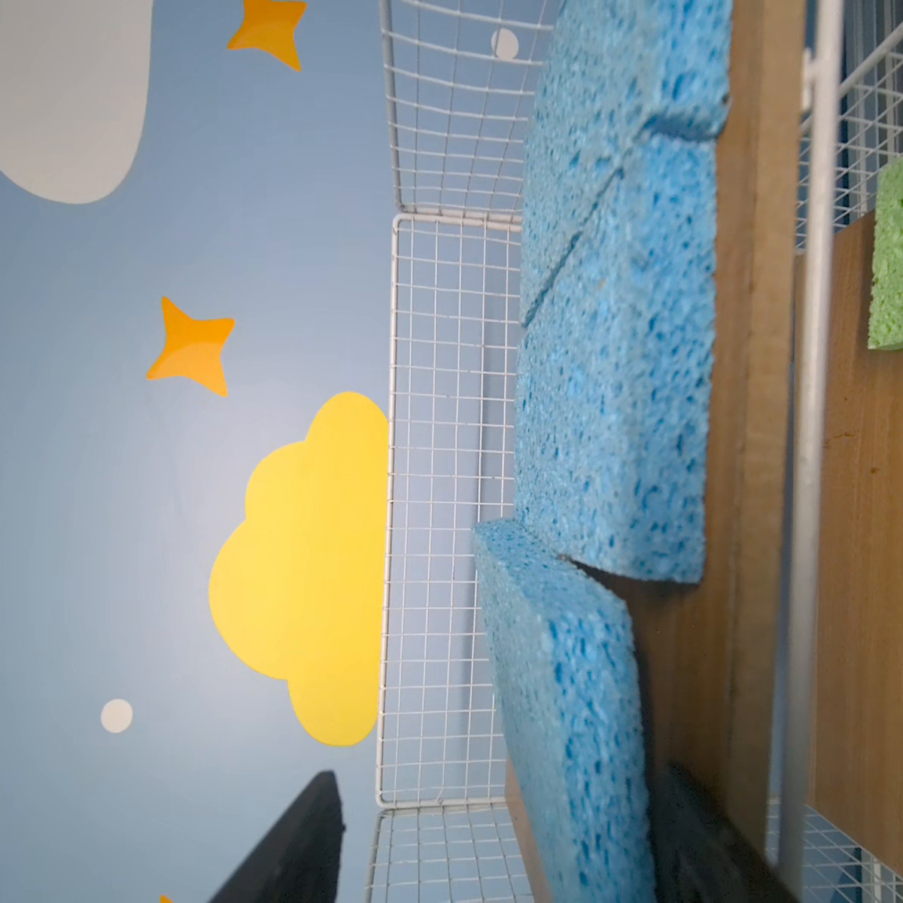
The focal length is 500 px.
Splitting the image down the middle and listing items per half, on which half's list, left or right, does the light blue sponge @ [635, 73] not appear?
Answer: Left.
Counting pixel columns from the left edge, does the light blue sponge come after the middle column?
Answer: Yes.
